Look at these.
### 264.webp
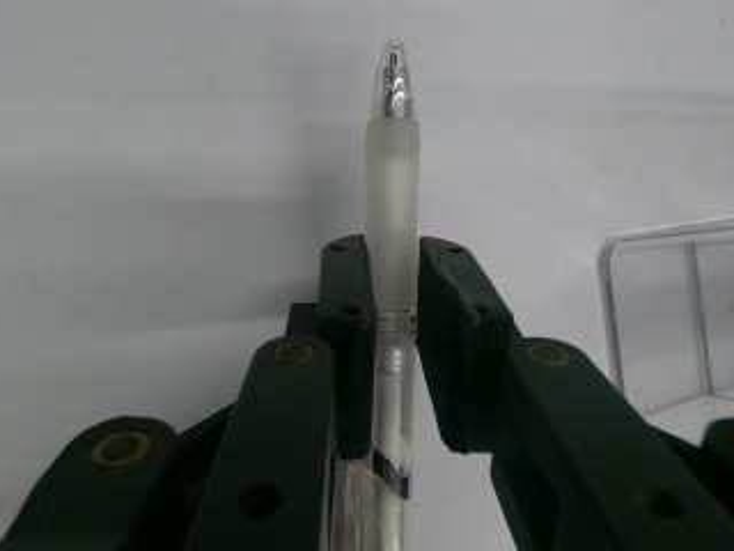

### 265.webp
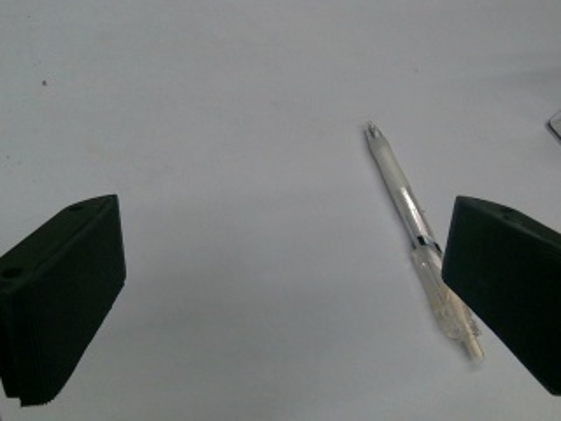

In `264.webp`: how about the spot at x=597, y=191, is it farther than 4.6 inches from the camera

Yes

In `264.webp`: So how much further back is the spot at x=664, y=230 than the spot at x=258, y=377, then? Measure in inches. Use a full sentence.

The distance from the camera to the spot at x=664, y=230 exceeds that to the spot at x=258, y=377 by 4 inches.

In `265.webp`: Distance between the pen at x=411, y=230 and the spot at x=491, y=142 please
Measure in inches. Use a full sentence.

The estimated distance from the spot at x=491, y=142 to the pen at x=411, y=230 is 4 inches.

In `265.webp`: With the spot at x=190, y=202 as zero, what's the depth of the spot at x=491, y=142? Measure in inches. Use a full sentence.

With the spot at x=190, y=202 set to zero depth, the spot at x=491, y=142 sits at 3 inches.

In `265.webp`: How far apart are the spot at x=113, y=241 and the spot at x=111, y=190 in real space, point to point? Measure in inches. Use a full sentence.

Measured in 3D, the distance from the spot at x=113, y=241 to the spot at x=111, y=190 is 5 inches.

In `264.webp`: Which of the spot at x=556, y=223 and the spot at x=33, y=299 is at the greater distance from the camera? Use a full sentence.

Between the spot at x=556, y=223 and the spot at x=33, y=299, the one lying at greater depth is the spot at x=556, y=223.

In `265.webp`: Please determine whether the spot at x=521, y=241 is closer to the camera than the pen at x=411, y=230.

Yes

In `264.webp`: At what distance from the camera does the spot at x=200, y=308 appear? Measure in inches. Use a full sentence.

By my estimate, the spot at x=200, y=308 is 4 inches from the camera.

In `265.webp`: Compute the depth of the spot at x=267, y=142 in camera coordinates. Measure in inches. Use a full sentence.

The distance between the camera and the spot at x=267, y=142 comes out to 9 inches.

